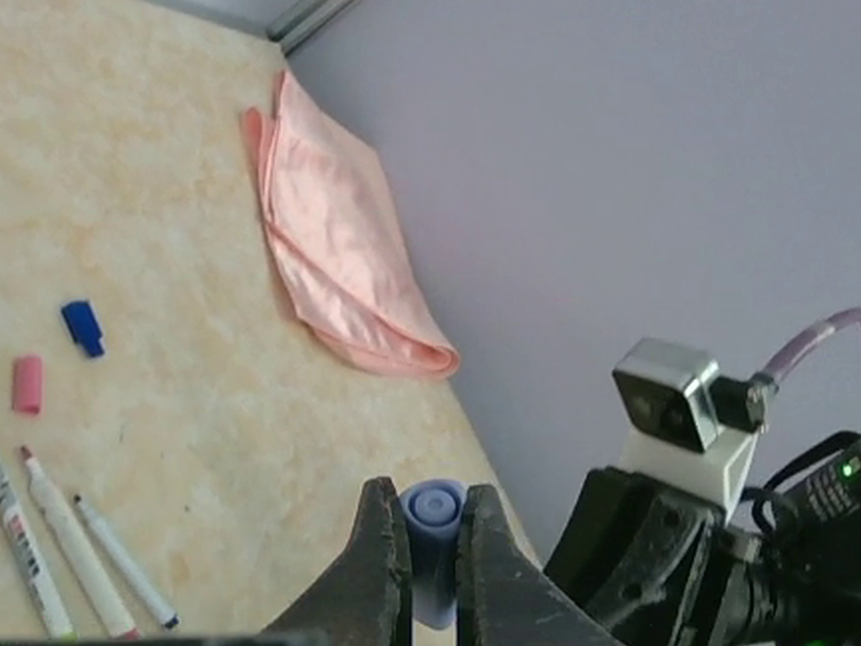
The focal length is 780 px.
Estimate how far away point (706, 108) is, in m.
0.724
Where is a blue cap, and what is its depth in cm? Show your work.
Pixel: (80, 321)
Endpoints: (73, 303), (95, 356)
Size in the image = sqrt((95 - 73)^2 + (356 - 303)^2) = 57 px
Real size ≈ 3.3 cm
Distance from the camera = focal length * real size / size in the image = 780 * 3.3 / 57 = 45.2 cm
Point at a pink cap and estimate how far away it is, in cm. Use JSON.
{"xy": [26, 370], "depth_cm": 40.4}
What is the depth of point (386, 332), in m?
0.747
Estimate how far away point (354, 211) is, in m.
0.794
